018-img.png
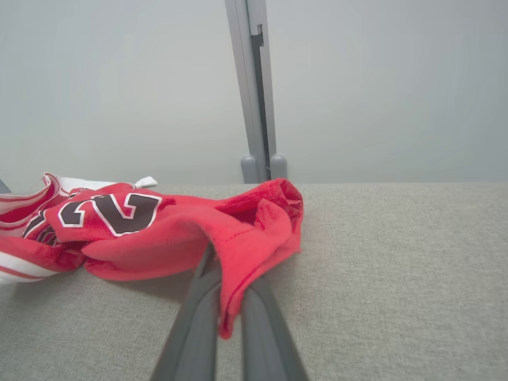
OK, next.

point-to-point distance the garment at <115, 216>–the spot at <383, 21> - 505 millimeters
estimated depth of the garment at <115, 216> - 205 millimeters
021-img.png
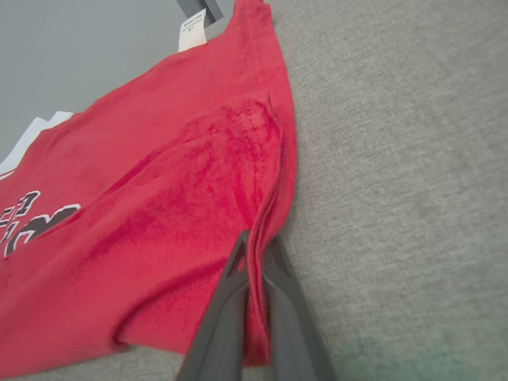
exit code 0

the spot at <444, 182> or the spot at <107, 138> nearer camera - The spot at <444, 182>
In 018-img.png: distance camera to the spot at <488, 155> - 557 millimeters
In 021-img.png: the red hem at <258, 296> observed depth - 73 millimeters
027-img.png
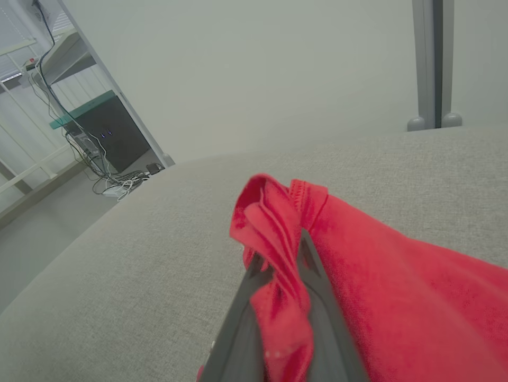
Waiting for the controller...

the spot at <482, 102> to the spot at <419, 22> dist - 205 millimeters
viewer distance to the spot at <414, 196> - 216 millimeters
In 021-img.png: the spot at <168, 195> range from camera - 117 millimeters
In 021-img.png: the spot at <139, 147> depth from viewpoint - 164 millimeters
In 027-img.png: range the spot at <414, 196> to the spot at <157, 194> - 415 millimeters
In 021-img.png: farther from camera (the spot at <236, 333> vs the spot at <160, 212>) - The spot at <160, 212>
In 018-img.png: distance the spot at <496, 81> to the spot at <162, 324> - 630 millimeters
